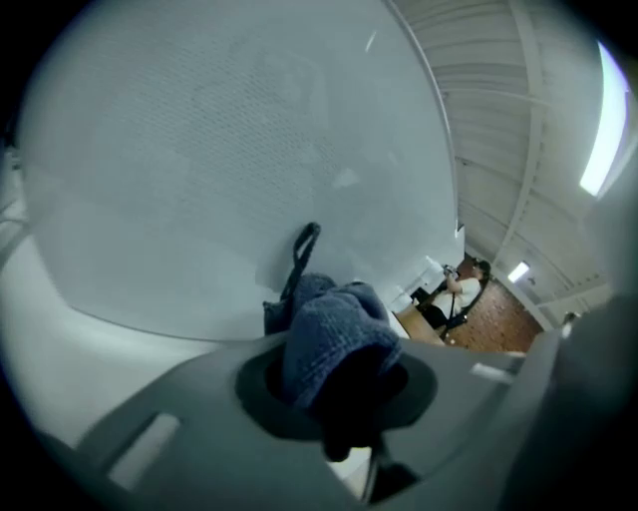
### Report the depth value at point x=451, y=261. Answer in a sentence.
The depth of point x=451, y=261 is 1.56 metres.

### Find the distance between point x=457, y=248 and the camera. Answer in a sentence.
Point x=457, y=248 appears at a camera distance of 1.43 metres.

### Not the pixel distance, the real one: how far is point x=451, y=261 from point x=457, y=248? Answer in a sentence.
A string stretched from point x=451, y=261 to point x=457, y=248 would measure 0.22 metres.

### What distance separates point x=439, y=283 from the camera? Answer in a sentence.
The depth of point x=439, y=283 is 2.11 metres.

